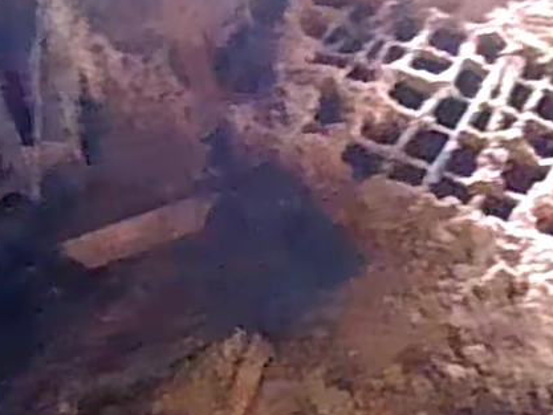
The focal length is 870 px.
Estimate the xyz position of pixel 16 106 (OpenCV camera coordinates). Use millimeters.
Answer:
(-404, -157, 1350)

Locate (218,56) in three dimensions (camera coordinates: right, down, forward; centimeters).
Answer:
(-12.6, -32.6, 185.4)

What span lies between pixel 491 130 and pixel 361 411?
2.271 ft

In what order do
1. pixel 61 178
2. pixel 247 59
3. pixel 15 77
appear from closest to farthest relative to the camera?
pixel 15 77
pixel 61 178
pixel 247 59

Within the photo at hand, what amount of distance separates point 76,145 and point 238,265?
352 mm

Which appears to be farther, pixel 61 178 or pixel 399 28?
pixel 399 28

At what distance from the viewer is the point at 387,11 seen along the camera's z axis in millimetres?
2039

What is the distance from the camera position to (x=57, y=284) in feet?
4.905

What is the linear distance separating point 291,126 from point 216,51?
0.248 m

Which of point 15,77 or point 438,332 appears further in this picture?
point 438,332

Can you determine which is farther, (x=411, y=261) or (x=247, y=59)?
(x=247, y=59)

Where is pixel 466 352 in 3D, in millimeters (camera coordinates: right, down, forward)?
(324, 246, 1489)

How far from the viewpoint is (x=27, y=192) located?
4.721ft

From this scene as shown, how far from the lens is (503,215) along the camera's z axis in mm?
1634

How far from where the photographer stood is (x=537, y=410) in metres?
1.435

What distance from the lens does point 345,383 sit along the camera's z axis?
1.451 meters

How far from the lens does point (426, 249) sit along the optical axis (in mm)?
1596

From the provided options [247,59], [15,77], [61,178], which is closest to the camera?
[15,77]

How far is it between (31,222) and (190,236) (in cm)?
27.2

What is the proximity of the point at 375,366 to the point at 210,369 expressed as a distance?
0.276 meters

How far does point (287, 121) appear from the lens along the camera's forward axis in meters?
1.786

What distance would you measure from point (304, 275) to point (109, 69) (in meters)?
0.515

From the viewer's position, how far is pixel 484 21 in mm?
1994
